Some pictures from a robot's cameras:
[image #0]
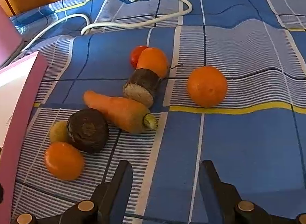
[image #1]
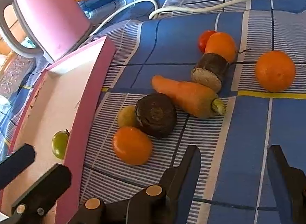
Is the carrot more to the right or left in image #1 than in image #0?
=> right
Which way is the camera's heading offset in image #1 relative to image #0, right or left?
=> left
